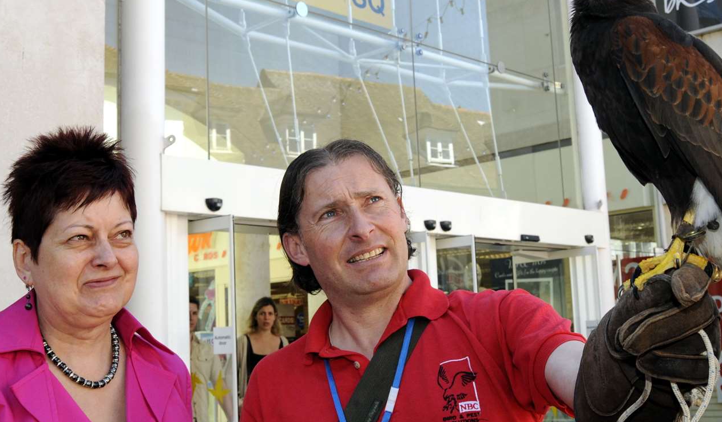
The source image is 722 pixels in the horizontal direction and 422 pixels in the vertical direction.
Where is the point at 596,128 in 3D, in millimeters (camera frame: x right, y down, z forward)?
(2821, -990, 9486)

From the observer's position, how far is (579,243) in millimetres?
9153

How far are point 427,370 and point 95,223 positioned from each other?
92 centimetres

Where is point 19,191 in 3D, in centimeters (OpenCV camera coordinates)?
(-89, -5, 206)

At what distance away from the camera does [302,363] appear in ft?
6.46

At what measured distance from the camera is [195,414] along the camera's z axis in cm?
651

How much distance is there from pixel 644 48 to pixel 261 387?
1.52 metres

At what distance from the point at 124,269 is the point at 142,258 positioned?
12.7 ft

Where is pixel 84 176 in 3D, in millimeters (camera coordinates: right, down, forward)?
(-712, -89, 2030)

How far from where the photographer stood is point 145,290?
5733mm

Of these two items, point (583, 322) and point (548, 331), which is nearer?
point (548, 331)

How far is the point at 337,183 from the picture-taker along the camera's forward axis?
1.99 meters

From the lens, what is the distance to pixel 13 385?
6.05ft

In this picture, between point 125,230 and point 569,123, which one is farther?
point 569,123

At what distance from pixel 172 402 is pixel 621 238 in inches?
403

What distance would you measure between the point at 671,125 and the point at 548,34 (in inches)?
325

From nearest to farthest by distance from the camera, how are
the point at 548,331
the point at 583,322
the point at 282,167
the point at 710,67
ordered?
the point at 548,331 → the point at 710,67 → the point at 282,167 → the point at 583,322

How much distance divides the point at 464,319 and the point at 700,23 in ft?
33.8

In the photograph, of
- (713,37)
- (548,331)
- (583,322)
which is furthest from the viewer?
(713,37)

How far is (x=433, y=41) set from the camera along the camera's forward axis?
8.80 metres

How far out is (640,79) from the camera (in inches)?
95.0

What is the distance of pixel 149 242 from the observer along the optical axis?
577cm

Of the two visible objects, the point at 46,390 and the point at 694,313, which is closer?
the point at 694,313
